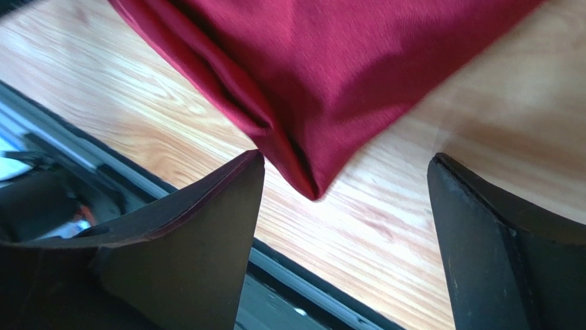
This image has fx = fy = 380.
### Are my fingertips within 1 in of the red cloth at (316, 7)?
No.

